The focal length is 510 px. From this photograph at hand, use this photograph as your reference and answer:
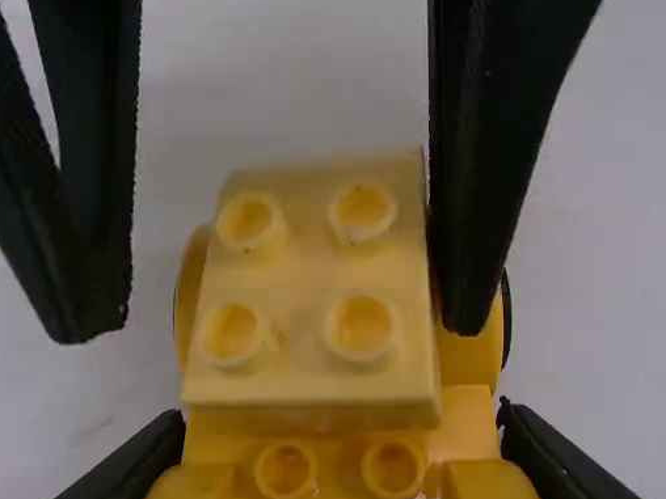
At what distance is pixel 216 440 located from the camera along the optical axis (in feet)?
0.26

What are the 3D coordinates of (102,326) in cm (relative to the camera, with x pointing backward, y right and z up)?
(-7.7, -3.5, -1.2)

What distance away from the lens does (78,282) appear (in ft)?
0.23

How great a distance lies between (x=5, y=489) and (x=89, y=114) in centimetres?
7.5

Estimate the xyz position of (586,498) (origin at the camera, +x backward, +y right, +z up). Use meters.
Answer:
(-0.061, 0.031, -0.030)

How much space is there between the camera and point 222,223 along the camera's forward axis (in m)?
0.08

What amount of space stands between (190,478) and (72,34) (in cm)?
7.3

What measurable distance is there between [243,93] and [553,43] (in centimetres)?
12.7

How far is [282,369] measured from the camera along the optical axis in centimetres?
7.0

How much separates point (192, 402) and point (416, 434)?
3.3 cm

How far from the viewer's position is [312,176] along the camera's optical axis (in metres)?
0.08

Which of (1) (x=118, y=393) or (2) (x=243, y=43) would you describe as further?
(2) (x=243, y=43)

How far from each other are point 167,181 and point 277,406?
0.307 ft

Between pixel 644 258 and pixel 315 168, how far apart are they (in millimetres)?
91

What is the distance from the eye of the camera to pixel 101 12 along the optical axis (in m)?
0.09

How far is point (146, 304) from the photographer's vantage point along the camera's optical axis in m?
0.12

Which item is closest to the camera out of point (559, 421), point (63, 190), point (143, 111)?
point (63, 190)

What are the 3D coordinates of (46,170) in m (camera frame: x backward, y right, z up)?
(-0.065, -0.036, 0.010)

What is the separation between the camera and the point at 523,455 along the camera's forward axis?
7.7 cm

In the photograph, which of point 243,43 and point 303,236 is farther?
point 243,43

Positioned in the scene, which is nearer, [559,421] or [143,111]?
[559,421]

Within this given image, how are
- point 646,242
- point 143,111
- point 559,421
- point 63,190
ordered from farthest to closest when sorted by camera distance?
point 143,111
point 646,242
point 559,421
point 63,190

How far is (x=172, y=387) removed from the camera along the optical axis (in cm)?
11.0
